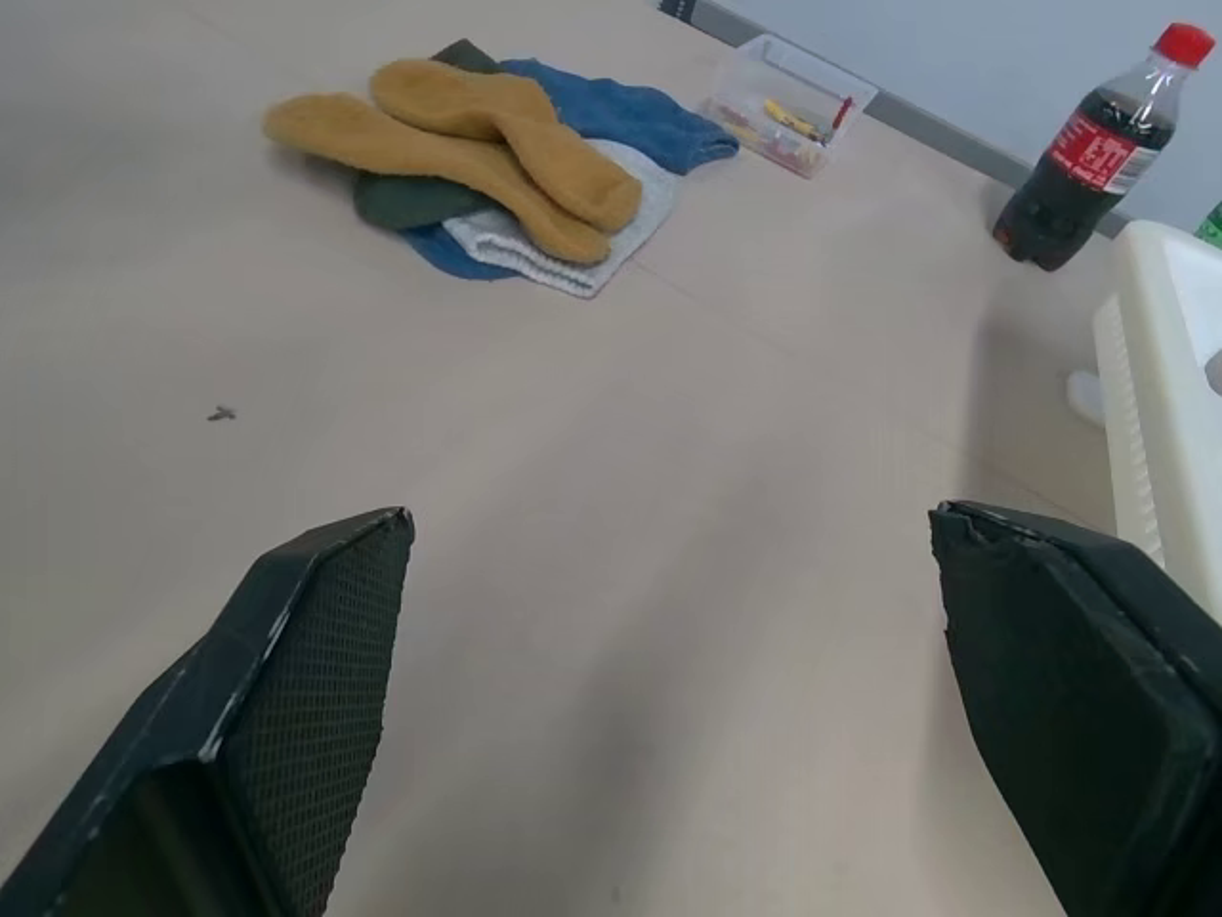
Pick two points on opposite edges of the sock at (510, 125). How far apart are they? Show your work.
Physical span: about 15.0 cm
Opposite edges: (395, 62), (640, 196)
Apparent span = sqrt((640 - 395)^2 + (196 - 62)^2) = 279 px
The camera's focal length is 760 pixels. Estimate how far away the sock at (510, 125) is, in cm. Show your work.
Depth = focal length * physical span / apparent span = 760 * 15.0 / 279 = 40.9 cm
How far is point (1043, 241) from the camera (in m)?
0.518
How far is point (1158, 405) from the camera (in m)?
0.229
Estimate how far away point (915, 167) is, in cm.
59.2
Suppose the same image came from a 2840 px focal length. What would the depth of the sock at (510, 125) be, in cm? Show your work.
Depth = focal length * physical span / apparent span = 2840 * 15.0 / 279 = 152.7 cm
